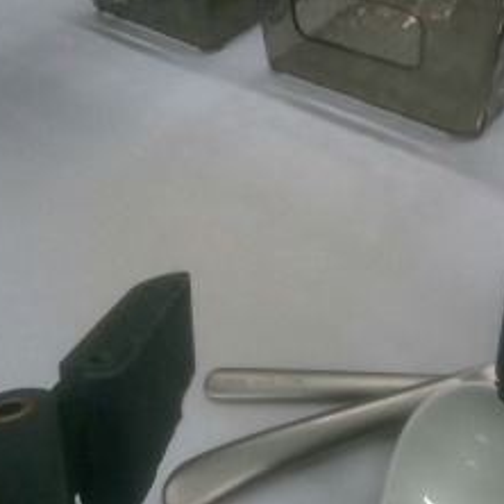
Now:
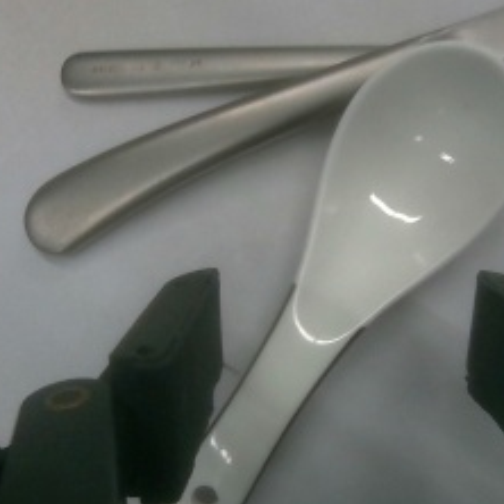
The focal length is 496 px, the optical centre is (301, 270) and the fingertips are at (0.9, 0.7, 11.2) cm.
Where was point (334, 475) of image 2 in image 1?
out of view
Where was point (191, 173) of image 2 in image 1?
[289, 464]
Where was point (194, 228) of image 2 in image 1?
out of view
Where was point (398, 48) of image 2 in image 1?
[444, 380]
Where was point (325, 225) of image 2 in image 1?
out of view
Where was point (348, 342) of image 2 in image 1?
out of view
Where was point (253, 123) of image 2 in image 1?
[337, 428]
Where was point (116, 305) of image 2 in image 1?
out of view
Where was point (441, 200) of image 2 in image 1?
out of view
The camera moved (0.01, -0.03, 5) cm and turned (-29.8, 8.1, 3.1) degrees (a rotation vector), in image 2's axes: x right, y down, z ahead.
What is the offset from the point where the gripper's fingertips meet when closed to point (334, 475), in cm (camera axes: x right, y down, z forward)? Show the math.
Match in image 1: out of view, so can't triangulate
Depth ≈ 11.9 cm
Right of the camera = (x - centre x) · depth / focal length = (334 - 301) · 11.9 / 496 = 0.8 cm
Down from the camera = (y - centre y) · depth / focal length = (475 - 270) · 11.9 / 496 = 4.9 cm
Offset = (right, down, depth) - fingertips = (0.8, 4.9, 11.9) - (0.9, 0.7, 11.2) = (-0.1, 4.2, 0.7) cm
Between the fingers? no
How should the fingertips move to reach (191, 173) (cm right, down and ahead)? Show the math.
Match in image 1: (289, 464)
Lens distortion: small
Corrected for the turn = (289, 464) rotated by (29.8, -8.1, -3.1) degrees = (223, 199)
Shift in x = 223 - 191 = 32 px
Pixels from centre = 223 - 301 = -78 px
Depth = (focal length · move right - pixels from centre · move ahead) / shift = (496 · 0.01 - (-78) · 5) / 32 = (4.96 - (-390)) / 32 = 394.96 / 32 = 12.3 cm
Right of the camera = (x - centre x) · depth / focal length = (191 - 301) · 12.3 / 496 = -2.7 cm
Down from the camera = (y - centre y) · depth / focal length = (173 - 270) · 12.3 / 496 = -2.4 cm
Offset = (right, down, depth) - fingertips = (-2.7, -2.4, 12.3) - (0.9, 0.7, 11.2) = (-3.6, -3.1, 1.1) cm
Between the fingers? no
